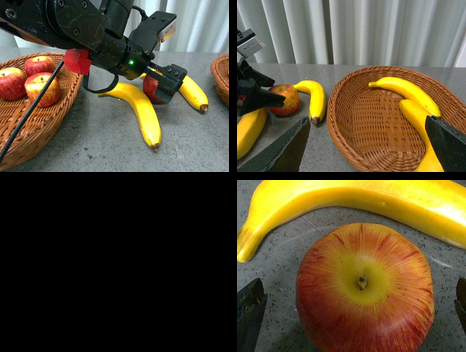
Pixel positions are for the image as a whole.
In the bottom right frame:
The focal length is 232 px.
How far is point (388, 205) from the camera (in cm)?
15.8
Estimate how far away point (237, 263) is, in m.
0.180
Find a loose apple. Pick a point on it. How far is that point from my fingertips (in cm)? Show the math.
Where the fingertips would meet: pixel (354, 281), depth ≈ 10.2 cm
Loose apple: pixel (363, 294), depth ≈ 9.8 cm
Forward = object depth − fingertip depth = 9.8 − 10.2 = -0.4 cm
Right of the fingertips ≈ 0.3 cm
Down from the fingertips ≈ 0.5 cm
Distance = √(forward² + right² + down²) = √((-0.4)² + 0.3² + 0.5²) = 0.7 cm
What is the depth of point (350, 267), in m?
0.102
